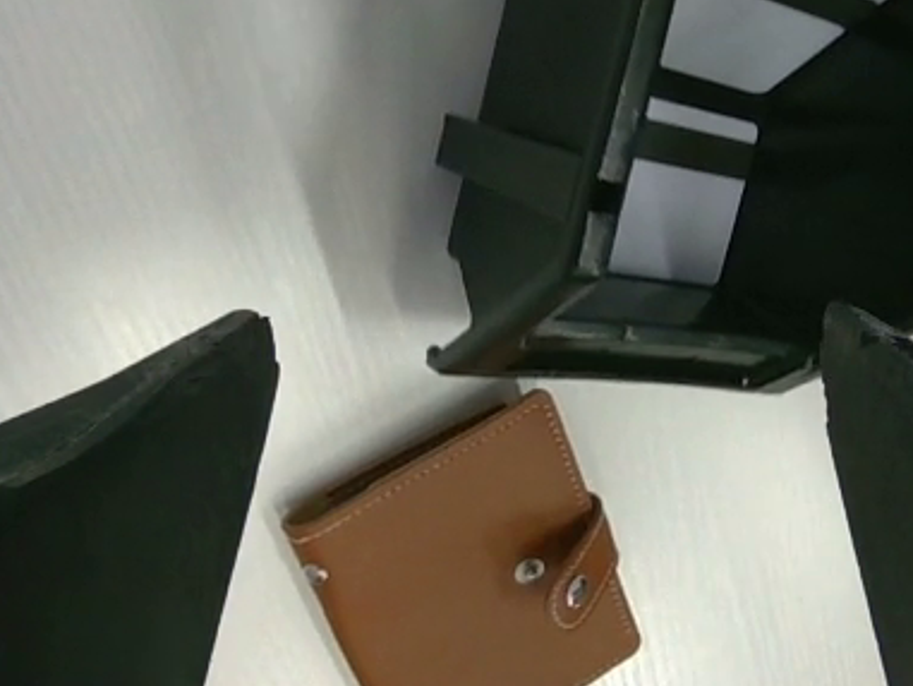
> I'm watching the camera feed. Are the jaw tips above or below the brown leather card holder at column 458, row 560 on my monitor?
The jaw tips appear above the brown leather card holder at column 458, row 560 in the image.
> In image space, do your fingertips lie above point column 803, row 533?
Yes.
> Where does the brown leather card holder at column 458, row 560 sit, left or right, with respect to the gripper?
Pretty sure it's left.
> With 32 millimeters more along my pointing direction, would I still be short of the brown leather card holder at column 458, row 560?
No
